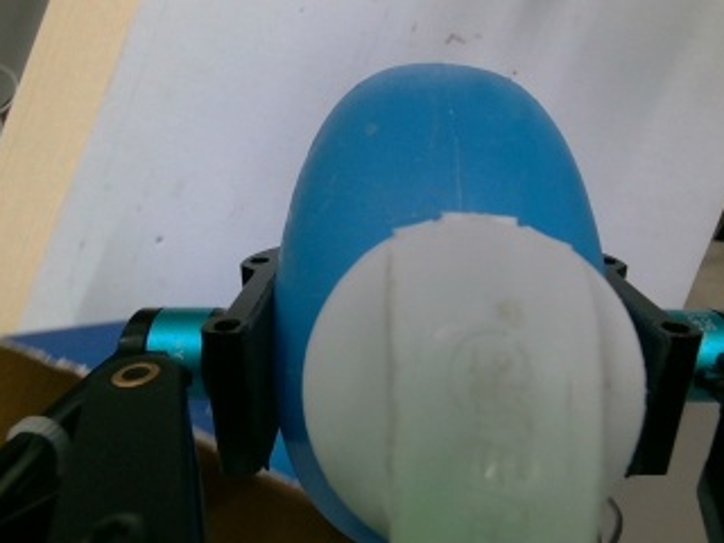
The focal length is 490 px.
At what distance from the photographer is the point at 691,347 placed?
74mm

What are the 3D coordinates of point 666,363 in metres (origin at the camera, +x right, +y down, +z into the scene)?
(0.048, 0.014, 0.074)

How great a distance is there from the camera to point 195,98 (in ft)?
1.354

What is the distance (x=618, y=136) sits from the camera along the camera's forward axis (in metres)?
0.369

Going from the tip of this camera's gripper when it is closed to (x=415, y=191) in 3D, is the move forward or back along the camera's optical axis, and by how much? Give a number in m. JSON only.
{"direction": "back", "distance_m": 0.038}

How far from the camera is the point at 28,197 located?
0.445 m

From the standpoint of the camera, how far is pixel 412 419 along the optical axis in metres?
0.053

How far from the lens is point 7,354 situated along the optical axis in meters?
0.265

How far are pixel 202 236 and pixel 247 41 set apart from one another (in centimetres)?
16.4

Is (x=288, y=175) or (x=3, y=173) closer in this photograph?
(x=288, y=175)

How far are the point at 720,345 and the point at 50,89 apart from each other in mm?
520

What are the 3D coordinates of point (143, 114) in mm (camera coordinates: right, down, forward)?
(-182, -132, 419)

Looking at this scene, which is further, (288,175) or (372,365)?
(288,175)

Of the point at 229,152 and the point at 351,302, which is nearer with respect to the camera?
the point at 351,302

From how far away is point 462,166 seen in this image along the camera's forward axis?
0.076 meters

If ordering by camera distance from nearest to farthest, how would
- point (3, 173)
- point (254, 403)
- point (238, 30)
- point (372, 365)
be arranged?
point (372, 365) → point (254, 403) → point (238, 30) → point (3, 173)

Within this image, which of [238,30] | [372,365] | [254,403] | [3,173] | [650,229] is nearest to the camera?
[372,365]

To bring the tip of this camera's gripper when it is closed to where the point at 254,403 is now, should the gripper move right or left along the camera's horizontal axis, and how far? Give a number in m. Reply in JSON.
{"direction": "left", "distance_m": 0.033}

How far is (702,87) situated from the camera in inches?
14.24

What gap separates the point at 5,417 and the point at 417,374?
0.328 metres

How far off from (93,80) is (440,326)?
1.582ft

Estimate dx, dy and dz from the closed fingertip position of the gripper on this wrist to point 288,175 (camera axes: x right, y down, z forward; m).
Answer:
(-0.074, -0.086, 0.290)

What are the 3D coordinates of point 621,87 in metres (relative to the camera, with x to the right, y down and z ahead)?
(0.202, -0.143, 0.370)

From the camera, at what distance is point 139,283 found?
0.419 meters

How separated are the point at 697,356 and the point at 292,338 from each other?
0.223 feet

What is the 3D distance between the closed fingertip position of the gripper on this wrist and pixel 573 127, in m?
0.324

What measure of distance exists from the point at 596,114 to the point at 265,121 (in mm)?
262
